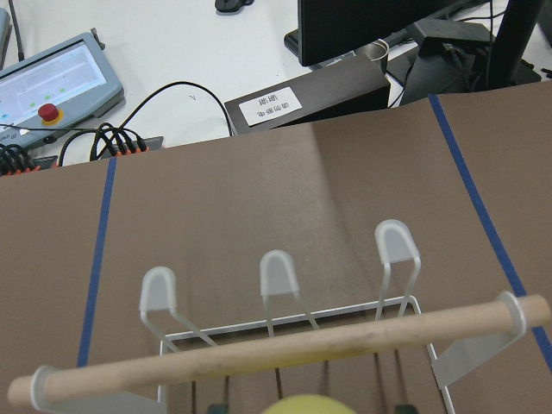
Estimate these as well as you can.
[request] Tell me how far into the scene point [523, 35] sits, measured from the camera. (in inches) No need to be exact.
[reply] 20 in
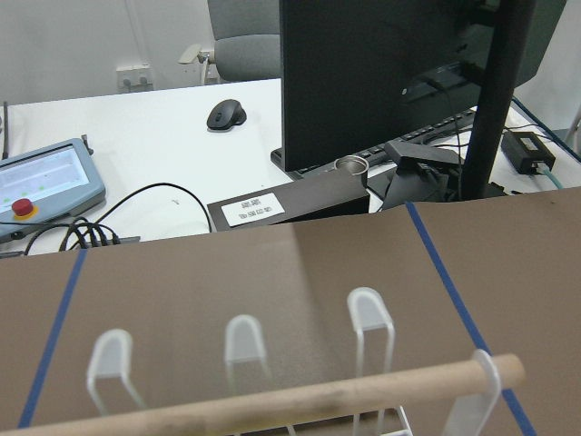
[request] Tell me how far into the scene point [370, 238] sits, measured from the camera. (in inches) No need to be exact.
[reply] 19 in
